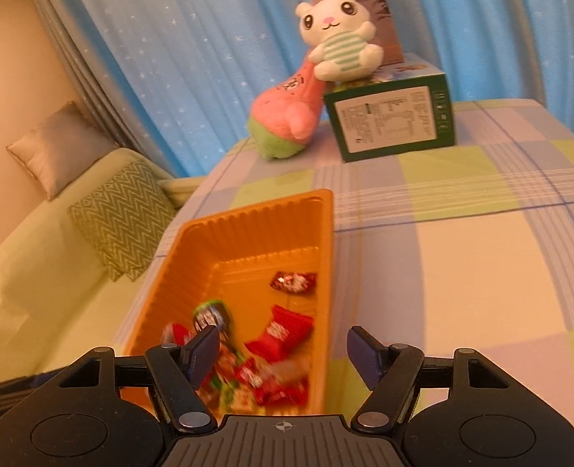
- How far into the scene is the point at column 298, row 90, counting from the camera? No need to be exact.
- 56 centimetres.
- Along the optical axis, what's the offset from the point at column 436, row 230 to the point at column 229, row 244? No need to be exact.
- 8 centimetres.
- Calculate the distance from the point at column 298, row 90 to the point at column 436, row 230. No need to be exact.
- 39 centimetres.
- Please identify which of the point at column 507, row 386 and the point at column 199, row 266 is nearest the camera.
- The point at column 507, row 386.
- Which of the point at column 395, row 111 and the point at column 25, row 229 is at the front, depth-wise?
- The point at column 395, row 111.
